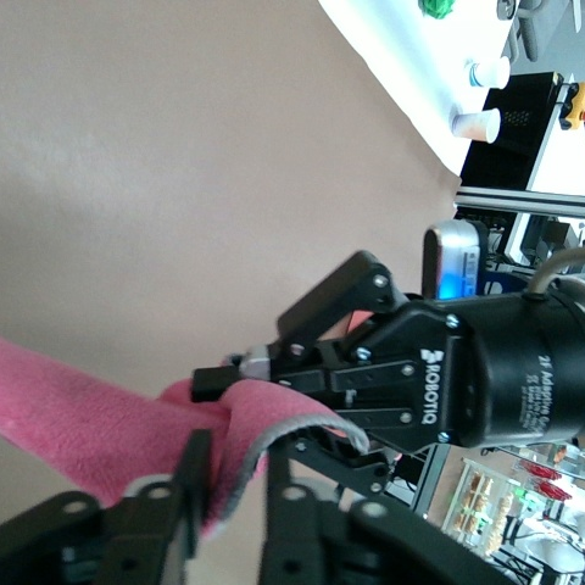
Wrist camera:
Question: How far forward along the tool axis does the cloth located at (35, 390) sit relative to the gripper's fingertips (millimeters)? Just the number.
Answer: 23

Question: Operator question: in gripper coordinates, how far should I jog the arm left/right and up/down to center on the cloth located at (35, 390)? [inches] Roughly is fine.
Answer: 3 to the left, then 1 up

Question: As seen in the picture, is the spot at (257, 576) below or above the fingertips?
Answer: below

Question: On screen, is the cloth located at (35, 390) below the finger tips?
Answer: no

